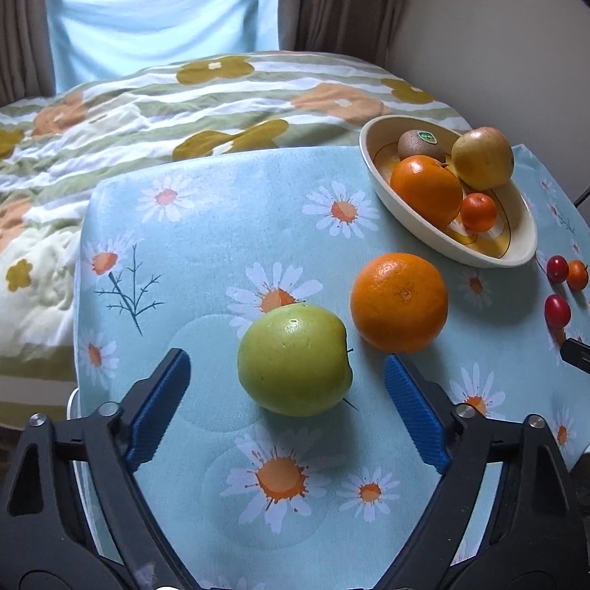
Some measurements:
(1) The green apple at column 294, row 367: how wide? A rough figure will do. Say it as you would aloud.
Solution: two inches
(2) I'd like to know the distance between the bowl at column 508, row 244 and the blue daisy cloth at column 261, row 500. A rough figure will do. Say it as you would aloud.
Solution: eleven inches
